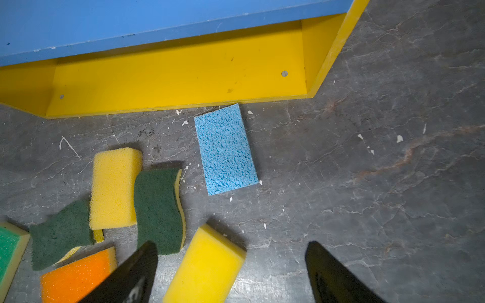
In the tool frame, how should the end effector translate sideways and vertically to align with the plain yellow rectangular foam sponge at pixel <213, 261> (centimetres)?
2.2 cm to the left and 12.5 cm down
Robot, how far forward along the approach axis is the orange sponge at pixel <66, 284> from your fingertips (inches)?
3.3 in
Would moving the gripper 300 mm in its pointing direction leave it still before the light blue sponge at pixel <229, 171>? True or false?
false
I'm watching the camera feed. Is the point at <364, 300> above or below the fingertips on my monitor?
below
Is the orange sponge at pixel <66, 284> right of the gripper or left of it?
left
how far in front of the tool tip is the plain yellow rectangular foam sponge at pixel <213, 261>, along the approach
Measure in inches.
2.9 in
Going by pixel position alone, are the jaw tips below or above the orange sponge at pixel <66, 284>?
above
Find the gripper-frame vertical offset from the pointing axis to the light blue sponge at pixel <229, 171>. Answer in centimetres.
4.8 cm down
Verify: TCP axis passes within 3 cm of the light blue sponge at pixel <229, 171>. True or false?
false
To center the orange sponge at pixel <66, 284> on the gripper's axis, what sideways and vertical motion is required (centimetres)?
24.3 cm to the left and 19.1 cm down
